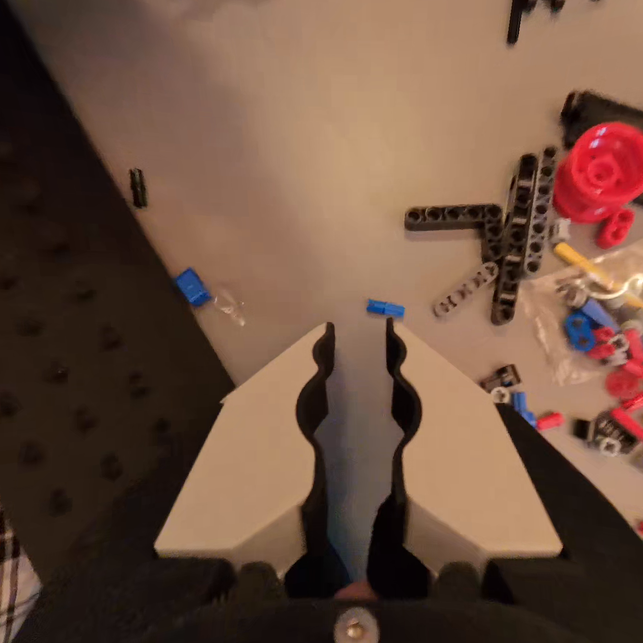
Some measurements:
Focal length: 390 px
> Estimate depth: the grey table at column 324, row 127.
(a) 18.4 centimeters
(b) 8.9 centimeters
(a) 18.4 centimeters
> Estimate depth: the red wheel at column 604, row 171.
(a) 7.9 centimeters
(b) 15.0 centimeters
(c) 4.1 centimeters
(b) 15.0 centimeters
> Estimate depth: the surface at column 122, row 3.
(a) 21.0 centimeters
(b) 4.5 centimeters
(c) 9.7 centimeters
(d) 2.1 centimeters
(a) 21.0 centimeters
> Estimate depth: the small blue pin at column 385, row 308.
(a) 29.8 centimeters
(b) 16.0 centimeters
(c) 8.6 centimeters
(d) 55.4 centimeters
(b) 16.0 centimeters
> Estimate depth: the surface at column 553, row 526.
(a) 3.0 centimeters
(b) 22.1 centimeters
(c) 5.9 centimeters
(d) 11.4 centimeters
(c) 5.9 centimeters
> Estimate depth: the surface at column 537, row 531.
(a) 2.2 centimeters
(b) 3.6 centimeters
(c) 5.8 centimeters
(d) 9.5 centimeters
(c) 5.8 centimeters
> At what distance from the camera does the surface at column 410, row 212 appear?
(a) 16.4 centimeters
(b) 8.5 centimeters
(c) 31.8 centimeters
(a) 16.4 centimeters
